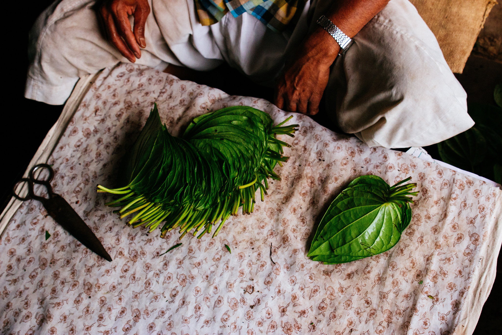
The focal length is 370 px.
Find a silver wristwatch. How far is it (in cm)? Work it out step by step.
Location: (335, 33)
Endpoints: (320, 17), (348, 47)
Span in the image = √((348 - 320)² + (47 - 17)²) = 41 px
Actual span ≈ 6.7 cm
Distance from the camera = focal length × actual span / span in the image = 370 × 6.7 / 41 = 60.5 cm
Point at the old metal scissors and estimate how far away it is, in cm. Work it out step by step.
Location: (61, 211)
Endpoints: (28, 175), (110, 261)
Span in the image = √((110 - 28)² + (261 - 175)²) = 119 px
Actual span ≈ 19.5 cm
Distance from the camera = focal length × actual span / span in the image = 370 × 19.5 / 119 = 60.6 cm
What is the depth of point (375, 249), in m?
0.577
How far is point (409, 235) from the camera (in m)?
0.599
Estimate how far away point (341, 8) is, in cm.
57.9
